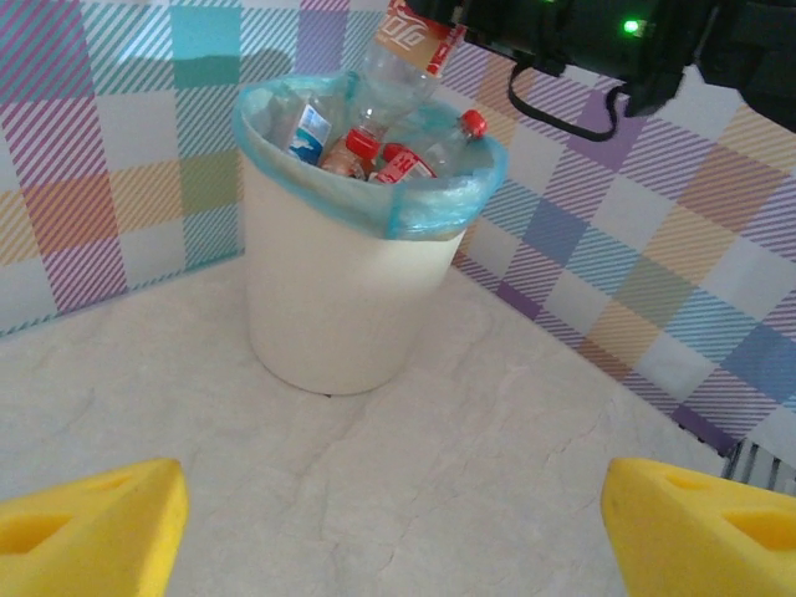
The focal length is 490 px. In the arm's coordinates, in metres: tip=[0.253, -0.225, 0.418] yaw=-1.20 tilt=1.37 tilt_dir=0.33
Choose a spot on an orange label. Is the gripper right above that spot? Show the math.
Orange label: at (406, 35)
Where the gripper would land: below the image
Offset right in the image ≈ 0.005 m
Offset up in the image ≈ 0.341 m
Image right, in the arm's axes = (cos(yaw), sin(yaw)) = (cos(-1.20), sin(-1.20)) = (0.362, -0.932)
Image up, in the arm's axes = (-sin(yaw), cos(yaw)) = (0.932, 0.362)
Move = offset right * image right + offset up * image up = 0.005 * (0.362, -0.932) + 0.341 * (0.932, 0.362) = (0.320, 0.119) m
New position = tip + move = (0.253, -0.225) + (0.320, 0.119) = (0.573, -0.106) m
Length of the move = sqrt(0.320^2 + 0.119^2) = 0.341 m
Lined up (within 0.02 m)? 0.341 >= 0.02, so no
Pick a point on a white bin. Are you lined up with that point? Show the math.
White bin: at (330, 286)
Where the gripper would land: below the image
Offset right in the image ≈ -0.016 m
Offset up in the image ≈ 0.330 m
Image right, in the arm's axes = (cos(yaw), sin(yaw)) = (cos(-1.20), sin(-1.20)) = (0.362, -0.932)
Image up, in the arm's axes = (-sin(yaw), cos(yaw)) = (0.932, 0.362)
Move = offset right * image right + offset up * image up = -0.016 * (0.362, -0.932) + 0.330 * (0.932, 0.362) = (0.302, 0.134) m
New position = tip + move = (0.253, -0.225) + (0.302, 0.134) = (0.555, -0.091) m
Length of the move = sqrt(0.302^2 + 0.134^2) = 0.330 m
Lined up (within 0.02 m)? 0.330 >= 0.02, so no
